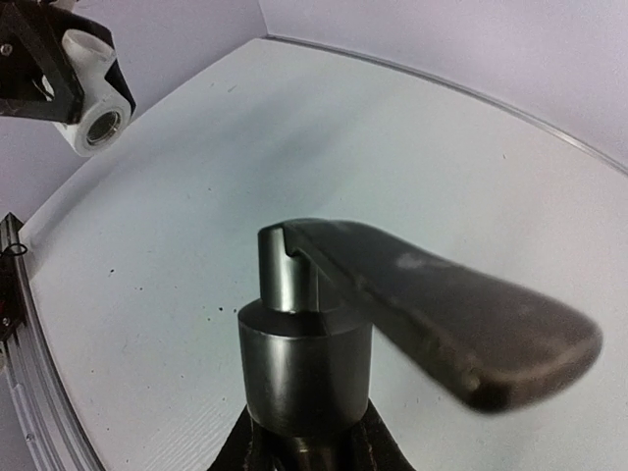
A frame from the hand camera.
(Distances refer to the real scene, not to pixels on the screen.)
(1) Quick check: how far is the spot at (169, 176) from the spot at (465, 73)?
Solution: 51.3 cm
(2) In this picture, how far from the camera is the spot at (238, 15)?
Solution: 67.9 cm
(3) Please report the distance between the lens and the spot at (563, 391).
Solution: 22.6 cm
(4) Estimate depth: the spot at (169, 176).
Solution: 49.2 cm
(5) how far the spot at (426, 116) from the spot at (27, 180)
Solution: 75.1 cm
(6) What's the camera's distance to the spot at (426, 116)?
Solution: 45.2 cm
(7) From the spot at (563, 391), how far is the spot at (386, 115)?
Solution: 42.0 cm
